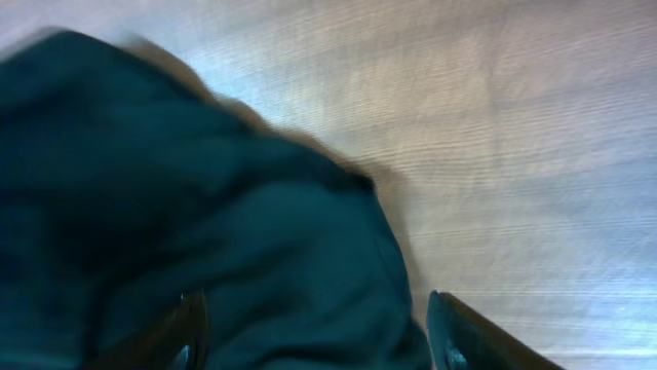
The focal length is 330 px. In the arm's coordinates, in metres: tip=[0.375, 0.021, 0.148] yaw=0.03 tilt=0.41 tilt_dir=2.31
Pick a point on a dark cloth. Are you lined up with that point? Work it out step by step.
Dark cloth: pixel (162, 204)
Where the gripper would land: (386, 205)
Gap right in the image ≈ -0.193 m
Gap up in the image ≈ -0.007 m
Image right, in the arm's axes = (cos(yaw), sin(yaw)) = (cos(0.03), sin(0.03)) = (1.000, 0.030)
Image up, in the arm's axes = (-sin(yaw), cos(yaw)) = (-0.030, 1.000)
Move = gap right * image right + gap up * image up = -0.193 * (1.000, 0.030) + (-0.007) * (-0.030, 1.000) = (-0.193, -0.013) m
New position = tip + move = (0.375, 0.021) + (-0.193, -0.013) = (0.182, 0.008) m
Distance to move = sqrt((-0.193)^2 + (-0.013)^2) = 0.193 m
Lined up (within 0.02 m)? 0.193 >= 0.02, so no
